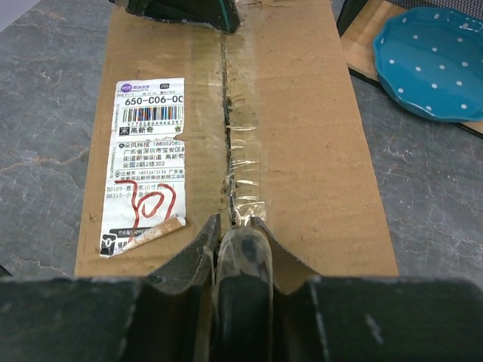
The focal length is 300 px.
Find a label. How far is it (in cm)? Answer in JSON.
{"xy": [145, 180], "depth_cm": 19.0}
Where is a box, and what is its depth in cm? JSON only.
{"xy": [272, 136], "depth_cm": 19.8}
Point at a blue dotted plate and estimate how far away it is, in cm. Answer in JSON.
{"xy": [428, 48], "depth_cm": 43.0}
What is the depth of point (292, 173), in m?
0.188
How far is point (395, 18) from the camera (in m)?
0.433
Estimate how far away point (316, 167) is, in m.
0.189
